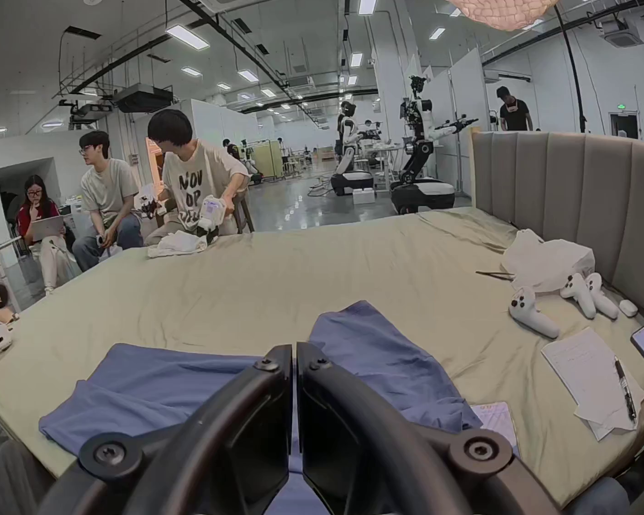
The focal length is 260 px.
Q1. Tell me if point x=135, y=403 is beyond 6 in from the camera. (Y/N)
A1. Y

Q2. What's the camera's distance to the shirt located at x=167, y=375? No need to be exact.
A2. around 15 in

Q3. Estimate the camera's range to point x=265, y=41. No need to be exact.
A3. around 223 in

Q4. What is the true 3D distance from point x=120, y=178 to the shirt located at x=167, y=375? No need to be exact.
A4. around 72 in

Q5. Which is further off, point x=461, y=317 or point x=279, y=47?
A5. point x=279, y=47

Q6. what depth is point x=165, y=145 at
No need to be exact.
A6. around 44 in

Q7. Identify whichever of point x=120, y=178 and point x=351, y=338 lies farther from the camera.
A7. point x=120, y=178

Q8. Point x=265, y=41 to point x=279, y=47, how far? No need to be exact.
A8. around 18 in

